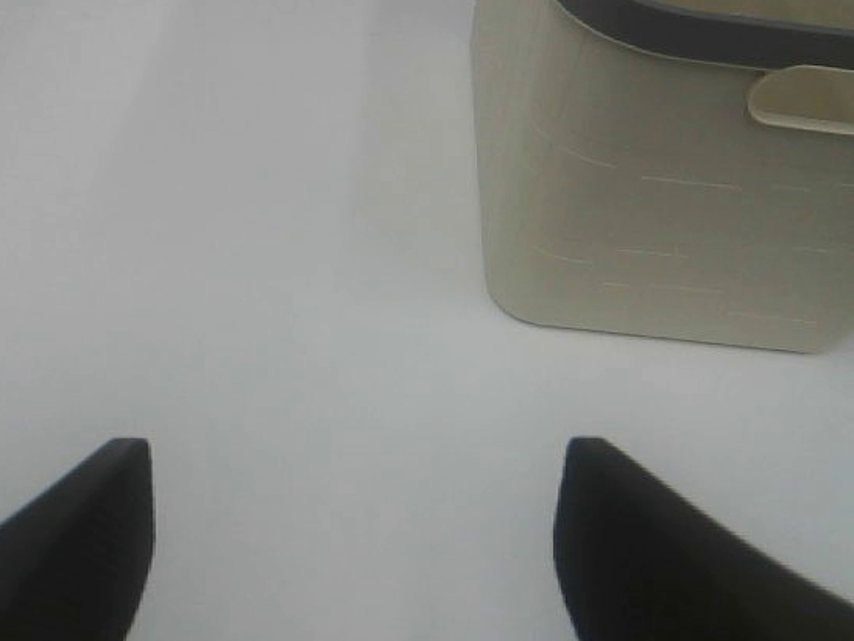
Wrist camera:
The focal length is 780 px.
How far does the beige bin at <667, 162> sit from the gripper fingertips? 28.3 centimetres
